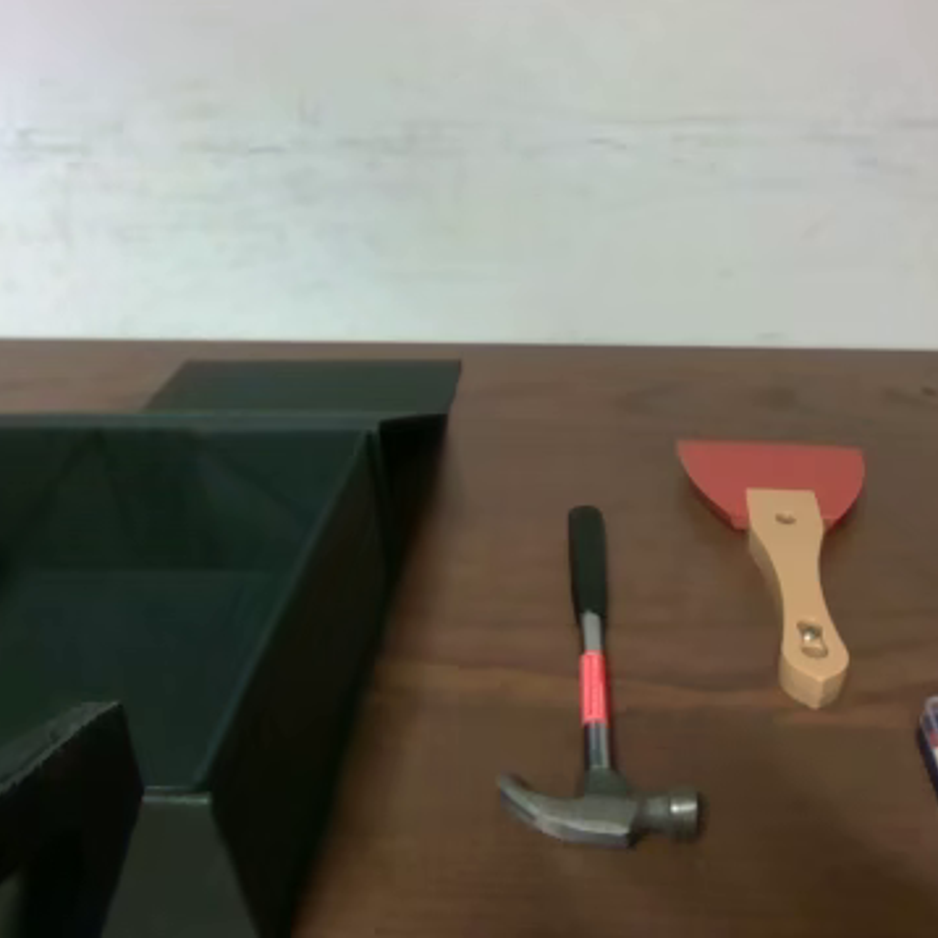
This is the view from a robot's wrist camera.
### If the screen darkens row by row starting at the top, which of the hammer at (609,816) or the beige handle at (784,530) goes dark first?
the beige handle

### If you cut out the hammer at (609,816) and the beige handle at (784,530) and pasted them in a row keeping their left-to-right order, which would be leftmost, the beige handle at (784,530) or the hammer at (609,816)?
the hammer

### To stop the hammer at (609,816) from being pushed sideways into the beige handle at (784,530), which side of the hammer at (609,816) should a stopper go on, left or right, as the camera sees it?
right

